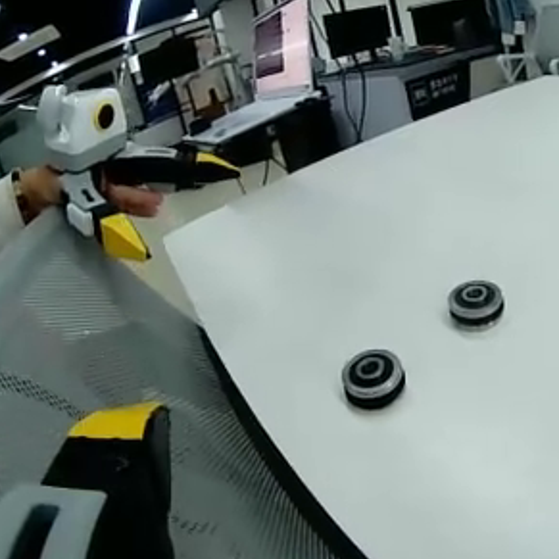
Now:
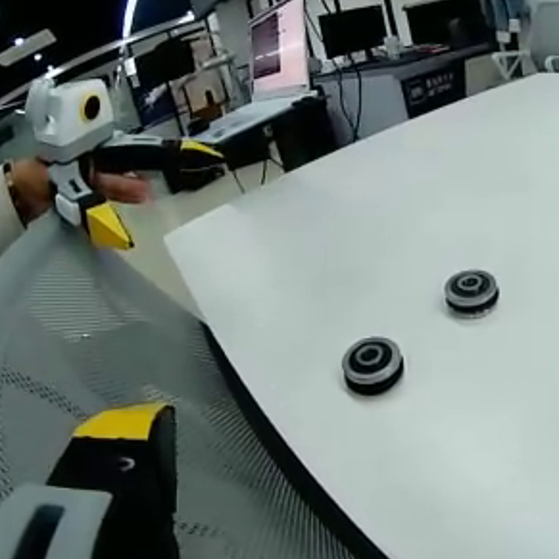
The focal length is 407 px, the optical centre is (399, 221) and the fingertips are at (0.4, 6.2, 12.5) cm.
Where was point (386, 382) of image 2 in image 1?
[387, 396]
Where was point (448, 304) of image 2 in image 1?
[452, 315]
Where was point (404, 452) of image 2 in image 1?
[406, 466]
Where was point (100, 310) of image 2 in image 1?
[98, 310]
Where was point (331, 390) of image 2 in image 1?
[330, 403]
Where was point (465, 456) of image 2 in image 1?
[468, 474]
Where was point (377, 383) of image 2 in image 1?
[377, 397]
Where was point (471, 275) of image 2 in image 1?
[476, 286]
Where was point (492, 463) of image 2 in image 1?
[496, 482]
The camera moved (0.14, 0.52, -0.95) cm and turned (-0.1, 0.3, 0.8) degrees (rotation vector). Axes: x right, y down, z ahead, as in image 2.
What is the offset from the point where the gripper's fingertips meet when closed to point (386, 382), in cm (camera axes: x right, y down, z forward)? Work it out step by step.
Same point in image 1: (387, 396)
Lens distortion: too large to triangulate
Depth ~ 25.6 cm
Right of the camera ~ -0.8 cm
Down from the camera ~ 10.7 cm
Offset = (right, down, depth) - fingertips = (-0.8, 10.7, 25.6) - (0.4, 6.2, 12.5) = (-1.2, 4.5, 13.1) cm
Between the fingers? no
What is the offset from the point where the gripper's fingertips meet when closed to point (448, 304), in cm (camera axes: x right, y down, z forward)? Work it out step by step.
Same point in image 1: (452, 315)
Lens distortion: small
Corrected for the turn = (452, 315) rotated by (0.1, -0.3, -0.8) degrees = (451, 313)
Shift in y = 313 - 304 = 9 px, too small to triangulate
Depth ~ 32.1 cm
Right of the camera ~ 3.9 cm
Down from the camera ~ 6.7 cm
Offset = (right, down, depth) - fingertips = (3.9, 6.7, 32.1) - (0.4, 6.2, 12.5) = (3.5, 0.5, 19.6) cm
Between the fingers? no
